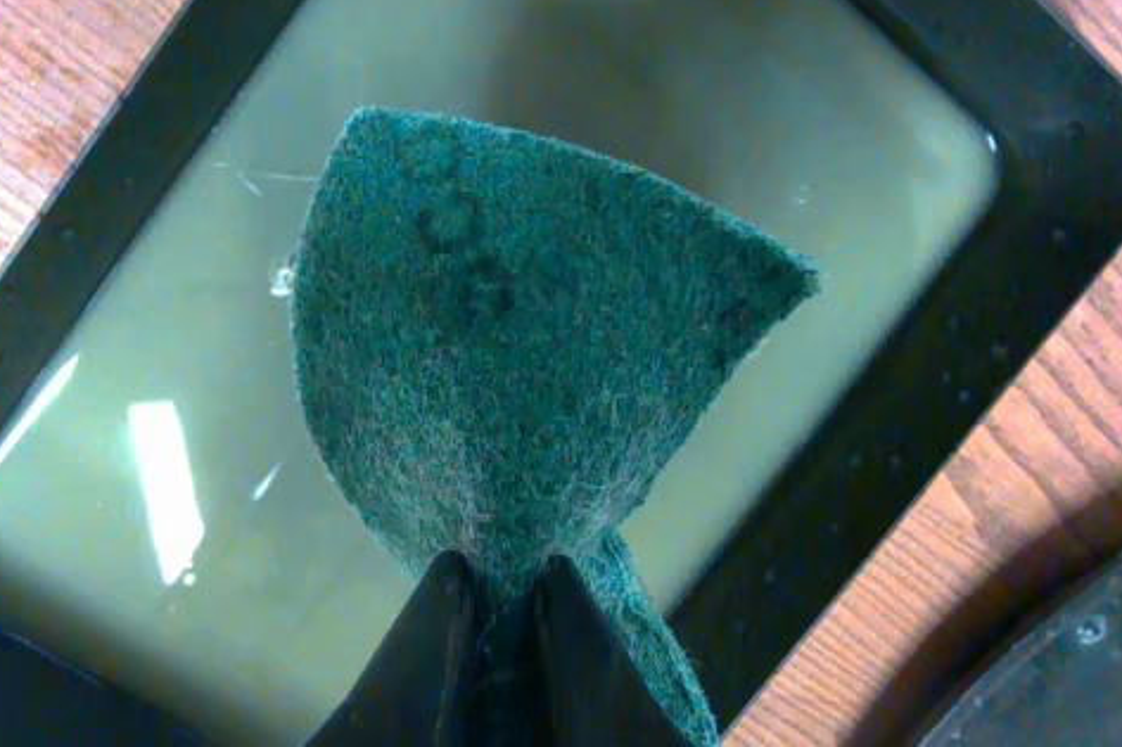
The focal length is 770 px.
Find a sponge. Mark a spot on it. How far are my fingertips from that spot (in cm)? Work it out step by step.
Where the fingertips would meet: at (493, 594), depth: about 9.5 cm
Sponge: at (534, 304), depth: about 9.0 cm
Forward = object depth - fingertip depth = 9.0 - 9.5 = -0.5 cm
Right of the fingertips: about 0.5 cm
Down from the fingertips: about -3.6 cm
Distance = sqrt(forward^2 + right^2 + down^2) = sqrt((-0.5)^2 + 0.5^2 + (-3.6)^2) = 3.7 cm
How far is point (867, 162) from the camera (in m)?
0.204
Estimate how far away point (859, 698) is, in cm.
23.4
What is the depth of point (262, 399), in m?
0.194
